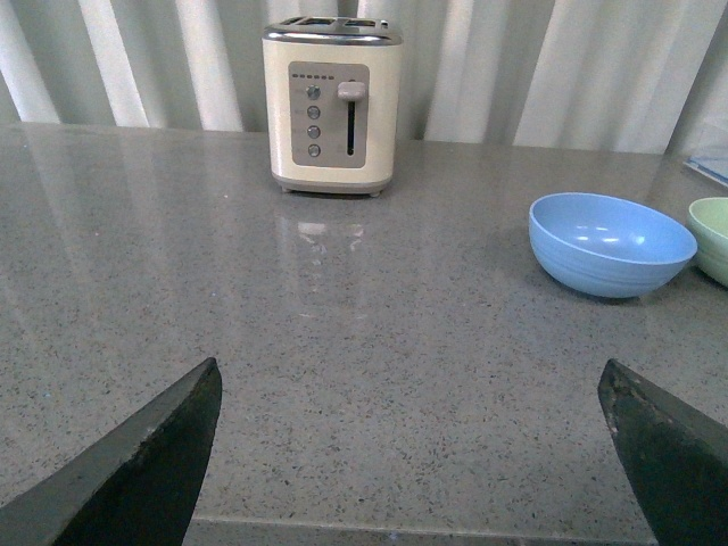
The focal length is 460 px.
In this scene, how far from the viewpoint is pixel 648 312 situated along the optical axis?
0.375m

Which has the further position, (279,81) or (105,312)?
(279,81)

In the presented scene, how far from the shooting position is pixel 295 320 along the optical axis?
0.351m

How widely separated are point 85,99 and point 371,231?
0.651 m

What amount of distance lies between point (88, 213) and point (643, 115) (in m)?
0.832

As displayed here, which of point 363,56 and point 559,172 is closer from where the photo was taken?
point 363,56

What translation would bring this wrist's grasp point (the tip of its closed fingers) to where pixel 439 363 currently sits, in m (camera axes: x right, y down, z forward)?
(0.044, 0.036, 0.212)

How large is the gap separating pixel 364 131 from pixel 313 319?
0.787 ft

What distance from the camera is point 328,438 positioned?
10.10 inches

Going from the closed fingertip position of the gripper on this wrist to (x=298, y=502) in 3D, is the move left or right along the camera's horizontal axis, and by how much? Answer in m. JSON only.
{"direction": "left", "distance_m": 0.041}

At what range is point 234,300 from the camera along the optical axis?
0.369 m

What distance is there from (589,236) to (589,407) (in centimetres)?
21.7

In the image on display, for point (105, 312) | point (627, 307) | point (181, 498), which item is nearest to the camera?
point (181, 498)

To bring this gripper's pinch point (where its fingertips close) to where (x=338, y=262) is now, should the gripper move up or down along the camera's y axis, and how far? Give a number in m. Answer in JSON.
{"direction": "up", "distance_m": 0.038}

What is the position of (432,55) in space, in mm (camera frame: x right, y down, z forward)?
(111, -359, 722)

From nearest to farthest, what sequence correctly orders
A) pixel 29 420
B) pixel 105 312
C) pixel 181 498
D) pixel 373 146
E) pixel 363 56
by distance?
pixel 181 498
pixel 29 420
pixel 105 312
pixel 363 56
pixel 373 146

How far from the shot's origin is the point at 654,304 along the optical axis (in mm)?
385

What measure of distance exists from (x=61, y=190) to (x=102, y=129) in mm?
301

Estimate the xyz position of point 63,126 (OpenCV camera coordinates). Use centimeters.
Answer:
(-53.8, -27.4, 80.5)

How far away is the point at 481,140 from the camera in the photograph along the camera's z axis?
788 mm

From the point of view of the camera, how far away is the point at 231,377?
11.64 inches

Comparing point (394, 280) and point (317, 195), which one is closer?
point (394, 280)

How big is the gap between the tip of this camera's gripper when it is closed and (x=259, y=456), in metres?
0.174

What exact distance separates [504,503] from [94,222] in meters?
0.478

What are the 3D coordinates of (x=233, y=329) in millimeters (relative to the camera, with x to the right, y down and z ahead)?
(-97, 37, 339)

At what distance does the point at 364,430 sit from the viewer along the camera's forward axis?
263mm

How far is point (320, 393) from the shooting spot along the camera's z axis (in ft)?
0.939
